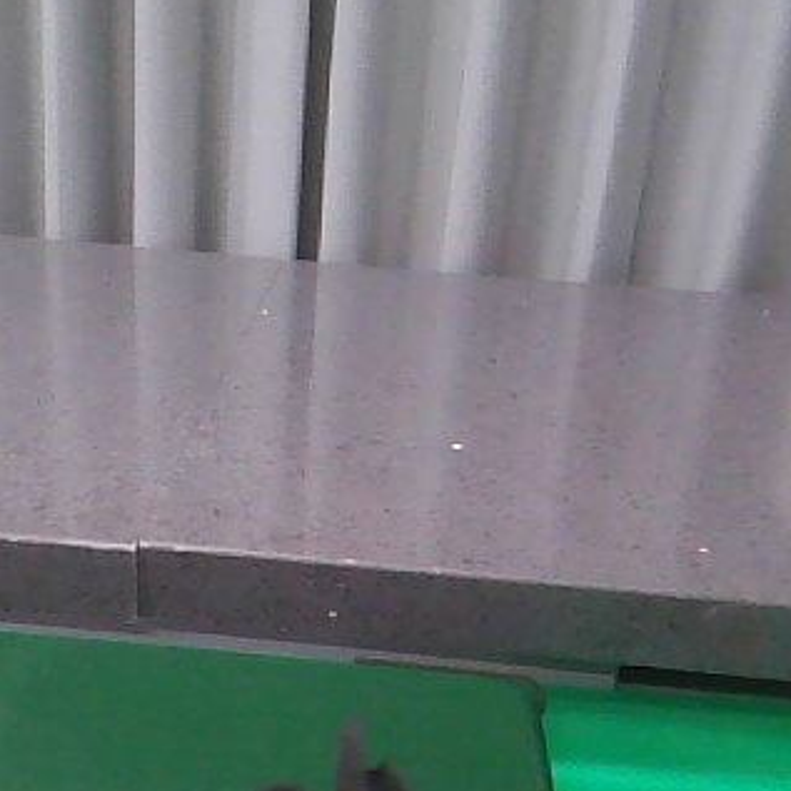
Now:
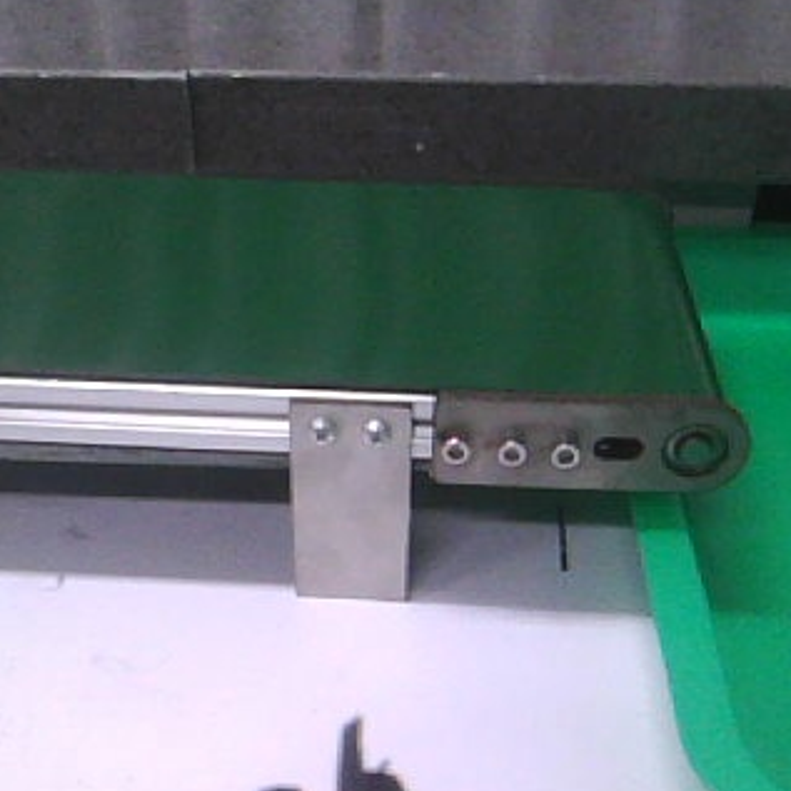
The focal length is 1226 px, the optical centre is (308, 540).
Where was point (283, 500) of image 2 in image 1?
out of view
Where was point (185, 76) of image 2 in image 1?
[135, 547]
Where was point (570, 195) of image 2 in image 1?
[458, 684]
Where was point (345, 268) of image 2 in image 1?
[263, 758]
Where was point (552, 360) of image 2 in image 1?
out of view
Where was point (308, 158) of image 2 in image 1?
[236, 616]
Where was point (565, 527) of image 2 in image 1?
out of view
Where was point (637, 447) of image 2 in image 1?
out of view
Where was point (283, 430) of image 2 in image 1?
out of view
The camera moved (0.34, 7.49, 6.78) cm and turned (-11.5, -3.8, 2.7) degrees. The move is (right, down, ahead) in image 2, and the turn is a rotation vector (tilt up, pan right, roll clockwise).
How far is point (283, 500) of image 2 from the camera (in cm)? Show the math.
In image 1: out of view, so can't triangulate
Depth by eye ≈ 40.5 cm
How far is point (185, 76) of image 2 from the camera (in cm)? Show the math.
In image 1: (135, 547)
Lens distortion: small
Corrected for the turn = (135, 547) rotated by (11.5, 3.8, -2.7) degrees = (210, 305)
Parallax in y = 305 − 76 = 229 px
Pixels from centre = 305 − 540 = -235 px
Depth = (focal length × move down − pixels from centre × move ahead) ÷ parallax = (1226 × 7.49 − (-235) × 6.78) ÷ 229 = (9182.74 − (-1593.3)) ÷ 229 = 10776.04 ÷ 229 = 47.1 cm
